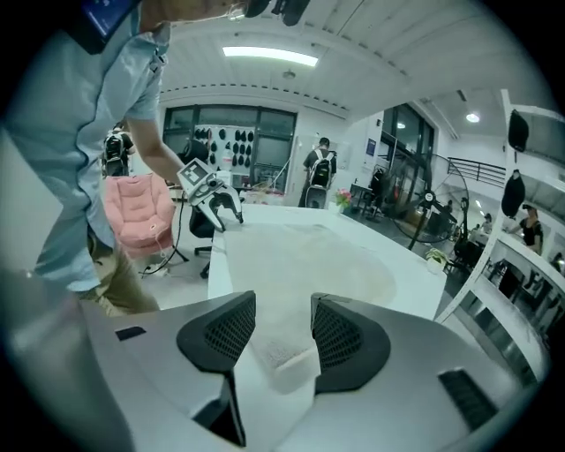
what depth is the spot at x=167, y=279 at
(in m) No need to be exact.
Around 0.91m

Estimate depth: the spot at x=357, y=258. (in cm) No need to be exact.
Around 32cm

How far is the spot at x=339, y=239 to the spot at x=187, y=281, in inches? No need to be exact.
Around 49in

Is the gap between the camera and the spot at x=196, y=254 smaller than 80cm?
No

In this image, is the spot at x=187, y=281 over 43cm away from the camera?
Yes

